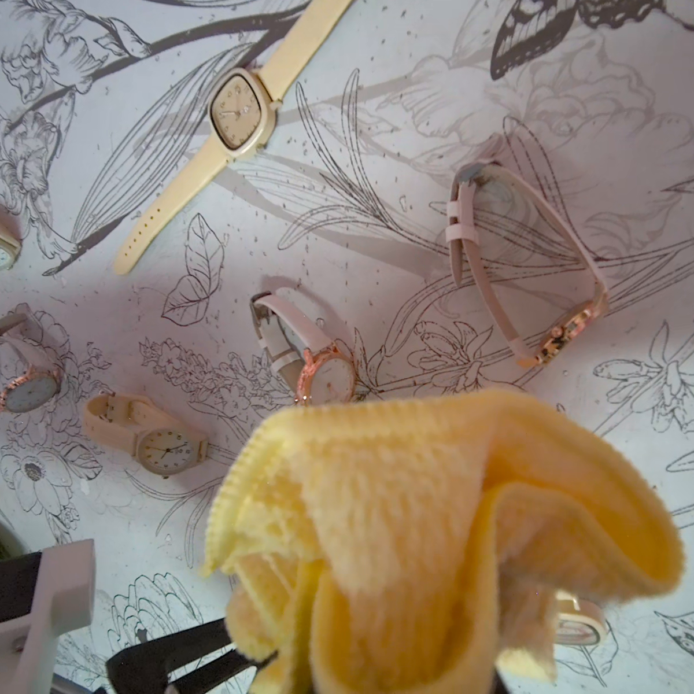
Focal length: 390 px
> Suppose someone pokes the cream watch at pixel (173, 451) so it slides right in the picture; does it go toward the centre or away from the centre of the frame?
Toward the centre
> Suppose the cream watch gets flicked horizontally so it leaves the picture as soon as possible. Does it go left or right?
Left
